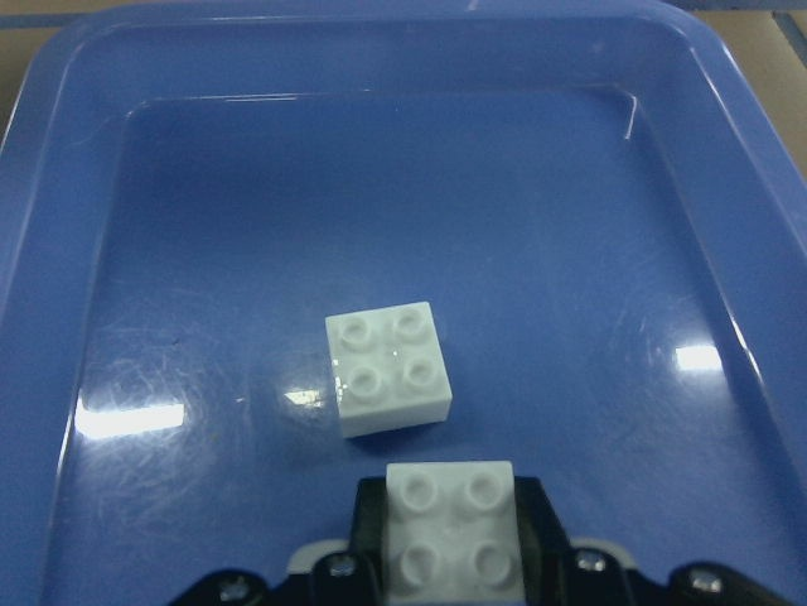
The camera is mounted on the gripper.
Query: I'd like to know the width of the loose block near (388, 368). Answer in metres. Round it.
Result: ~0.03 metres
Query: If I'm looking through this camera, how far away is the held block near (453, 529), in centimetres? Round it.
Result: ~14 centimetres
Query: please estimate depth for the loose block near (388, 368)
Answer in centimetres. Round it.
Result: ~17 centimetres
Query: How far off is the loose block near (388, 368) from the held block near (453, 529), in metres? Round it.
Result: ~0.05 metres
